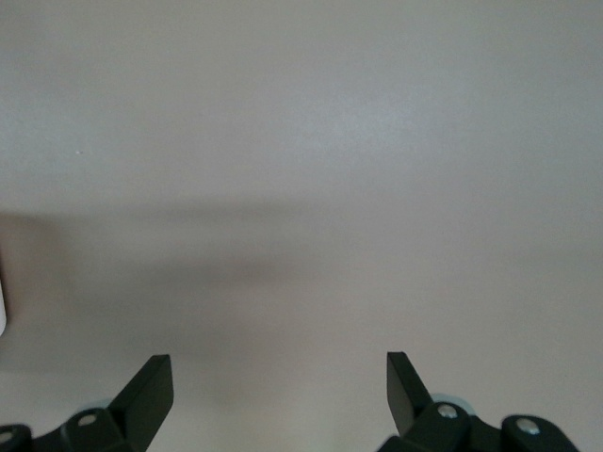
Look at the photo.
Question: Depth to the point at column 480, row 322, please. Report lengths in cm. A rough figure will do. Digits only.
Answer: 57

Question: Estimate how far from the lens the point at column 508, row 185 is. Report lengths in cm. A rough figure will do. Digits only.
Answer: 53

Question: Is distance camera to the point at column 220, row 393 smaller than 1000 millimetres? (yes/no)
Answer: yes

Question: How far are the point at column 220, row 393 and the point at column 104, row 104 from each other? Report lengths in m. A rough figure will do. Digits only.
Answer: 0.48

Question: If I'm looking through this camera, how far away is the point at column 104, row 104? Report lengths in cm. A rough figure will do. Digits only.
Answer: 51

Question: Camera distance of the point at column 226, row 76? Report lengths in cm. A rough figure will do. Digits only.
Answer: 50

